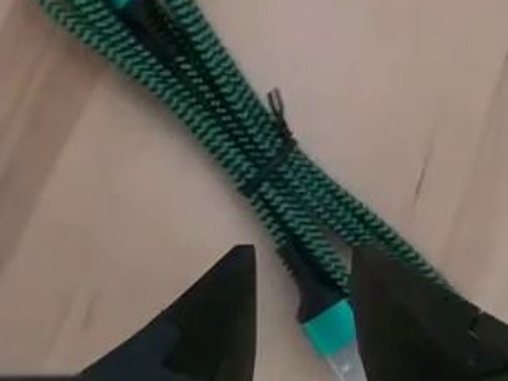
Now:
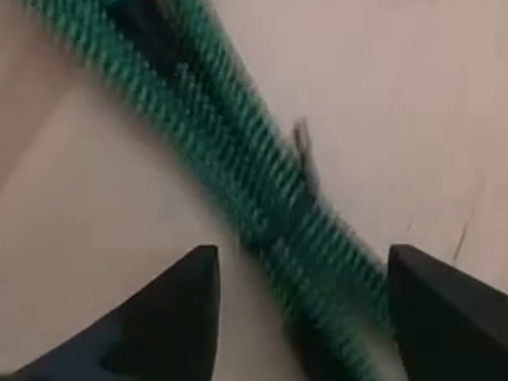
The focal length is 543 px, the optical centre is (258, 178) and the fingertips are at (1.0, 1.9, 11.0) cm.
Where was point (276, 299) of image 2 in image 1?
[267, 227]
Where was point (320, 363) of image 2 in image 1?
[306, 273]
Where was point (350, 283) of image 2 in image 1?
[324, 212]
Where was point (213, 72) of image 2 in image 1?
[205, 59]
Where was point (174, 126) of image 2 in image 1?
[176, 105]
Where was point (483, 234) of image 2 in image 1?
[441, 170]
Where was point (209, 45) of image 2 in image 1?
[201, 38]
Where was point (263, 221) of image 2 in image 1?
[251, 171]
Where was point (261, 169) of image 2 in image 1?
[247, 131]
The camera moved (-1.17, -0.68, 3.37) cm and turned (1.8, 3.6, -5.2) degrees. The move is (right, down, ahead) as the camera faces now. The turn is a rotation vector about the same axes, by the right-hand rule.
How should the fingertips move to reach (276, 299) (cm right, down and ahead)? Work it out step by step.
Match in image 1: (267, 227)
Lens distortion: small
Without the rotation = (267, 227) rotated by (-1.8, -3.6, 5.2) degrees = (228, 243)
Parallax in y = 243 − 299 = -56 px
Pixels from centre = 243 − 178 = 65 px
Depth = (focal length × move down − pixels from centre × move ahead) ÷ parallax = (543 × (-0.68) − 65 × 3.37) ÷ (-56) = (-369.24 − 219.05) ÷ (-56) = -588.29 ÷ (-56) = 10.5 cm
Right of the camera = (x − centre x) × depth ÷ focal length = (276 − 258) × 10.5 ÷ 543 = 0.3 cm
Down from the camera = (y − centre y) × depth ÷ focal length = (299 − 178) × 10.5 ÷ 543 = 2.3 cm
Offset = (right, down, depth) − fingertips = (0.3, 2.3, 10.5) − (1.0, 1.9, 11.0) = (-0.7, 0.4, -0.5) cm
Between the fingers? yes
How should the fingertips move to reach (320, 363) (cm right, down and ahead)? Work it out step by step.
Match in image 1: (306, 273)
Lens distortion: small
Without the rotation = (306, 273) rotated by (-1.8, -3.6, 5.2) degrees = (262, 293)
Parallax in y = 293 − 363 = -70 px
Pixels from centre = 293 − 178 = 115 px
Depth = (focal length × move down − pixels from centre × move ahead) ÷ parallax = (543 × (-0.68) − 115 × 3.37) ÷ (-70) = (-369.24 − 387.55) ÷ (-70) = -756.79 ÷ (-70) = 10.8 cm
Right of the camera = (x − centre x) × depth ÷ focal length = (320 − 258) × 10.8 ÷ 543 = 1.2 cm
Down from the camera = (y − centre y) × depth ÷ focal length = (363 − 178) × 10.8 ÷ 543 = 3.7 cm
Offset = (right, down, depth) − fingertips = (1.2, 3.7, 10.8) − (1.0, 1.9, 11.0) = (0.2, 1.8, -0.2) cm
Between the fingers? maybe
